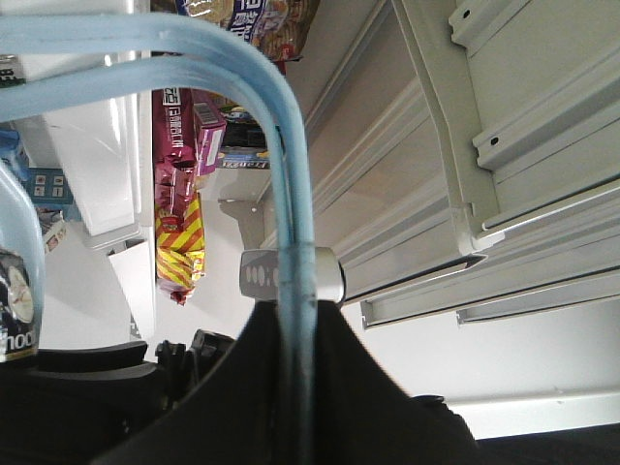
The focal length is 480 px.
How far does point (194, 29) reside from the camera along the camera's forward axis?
0.348ft

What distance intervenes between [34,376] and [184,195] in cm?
41.1

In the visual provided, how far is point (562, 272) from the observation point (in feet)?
2.559

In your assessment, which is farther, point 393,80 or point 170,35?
point 393,80

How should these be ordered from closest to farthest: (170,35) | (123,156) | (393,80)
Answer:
(170,35) → (123,156) → (393,80)

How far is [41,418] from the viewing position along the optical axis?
0.183 m

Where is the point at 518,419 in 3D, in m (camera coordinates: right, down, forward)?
(0.741, 0.702, 1.638)

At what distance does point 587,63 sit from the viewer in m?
0.304

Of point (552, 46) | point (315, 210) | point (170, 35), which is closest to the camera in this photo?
point (170, 35)

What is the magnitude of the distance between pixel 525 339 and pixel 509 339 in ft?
0.219

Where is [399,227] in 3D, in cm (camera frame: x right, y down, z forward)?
(11.7, 1.6, 56.5)

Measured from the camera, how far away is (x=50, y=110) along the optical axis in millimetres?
157

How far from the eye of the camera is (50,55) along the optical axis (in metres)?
0.145

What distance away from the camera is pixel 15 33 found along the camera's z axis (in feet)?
0.422

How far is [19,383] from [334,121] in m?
0.713

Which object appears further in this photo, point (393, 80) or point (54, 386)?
point (393, 80)

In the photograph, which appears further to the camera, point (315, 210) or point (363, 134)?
point (315, 210)

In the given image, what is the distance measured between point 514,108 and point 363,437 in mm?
380

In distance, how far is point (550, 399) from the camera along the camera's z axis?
1.678m

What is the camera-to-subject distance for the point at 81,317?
125.4 cm

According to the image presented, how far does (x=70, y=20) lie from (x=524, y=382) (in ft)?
6.074

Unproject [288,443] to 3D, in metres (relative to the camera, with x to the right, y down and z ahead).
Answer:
(-0.002, 0.044, 0.092)
